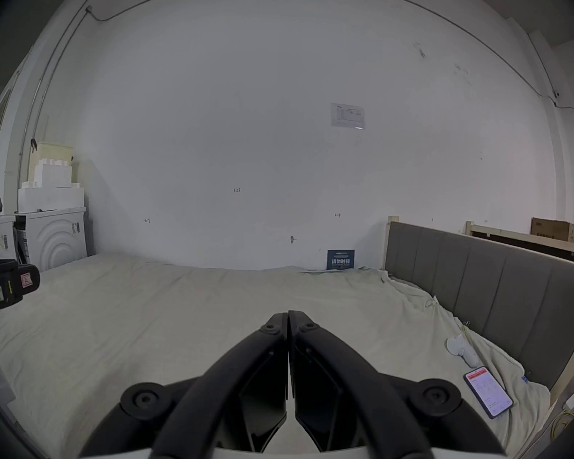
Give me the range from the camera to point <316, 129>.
45.1 in.
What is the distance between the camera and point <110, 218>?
46.4 in.
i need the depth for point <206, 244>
47.9 in.
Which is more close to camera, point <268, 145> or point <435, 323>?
Point <435, 323>.
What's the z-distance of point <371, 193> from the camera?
47.4 in.
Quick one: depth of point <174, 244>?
47.7 in.
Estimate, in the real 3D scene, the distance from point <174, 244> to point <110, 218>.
24.7 in.
